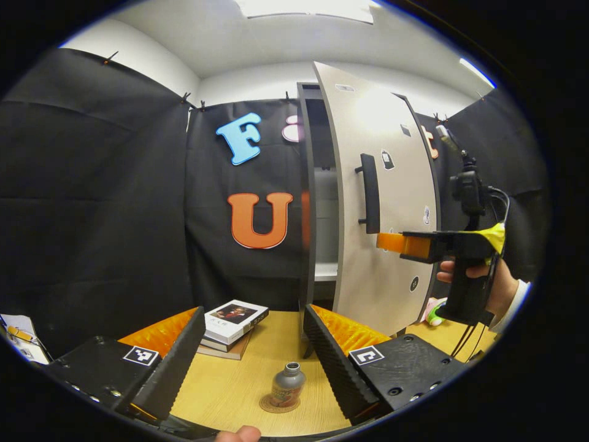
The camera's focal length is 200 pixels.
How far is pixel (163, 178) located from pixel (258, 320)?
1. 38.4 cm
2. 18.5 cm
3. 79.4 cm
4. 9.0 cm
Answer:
3
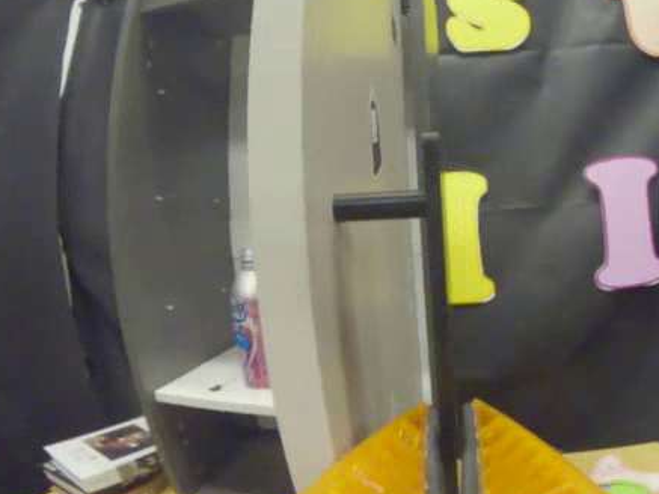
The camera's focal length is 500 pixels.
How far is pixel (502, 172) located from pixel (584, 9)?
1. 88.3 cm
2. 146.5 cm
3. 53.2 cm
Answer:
3
